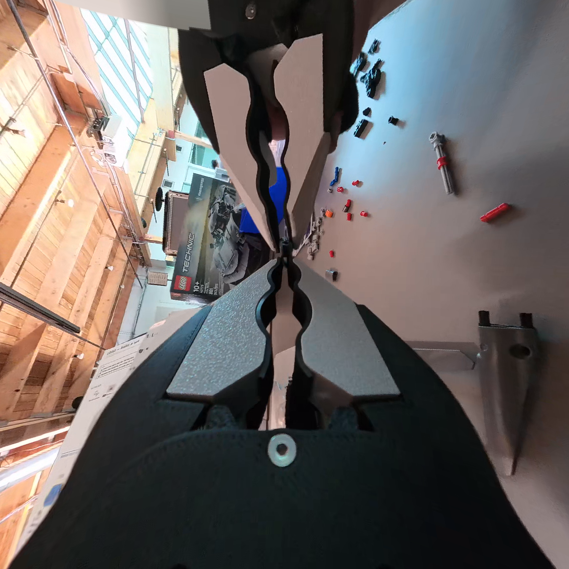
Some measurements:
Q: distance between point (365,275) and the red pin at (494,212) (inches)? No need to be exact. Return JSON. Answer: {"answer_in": 5}
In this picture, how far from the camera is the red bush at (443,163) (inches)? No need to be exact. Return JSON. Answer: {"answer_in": 8}
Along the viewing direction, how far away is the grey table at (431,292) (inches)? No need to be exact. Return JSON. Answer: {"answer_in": 8}
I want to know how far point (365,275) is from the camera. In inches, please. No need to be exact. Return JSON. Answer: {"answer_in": 11}
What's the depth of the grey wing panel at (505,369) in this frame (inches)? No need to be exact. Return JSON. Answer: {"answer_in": 5}
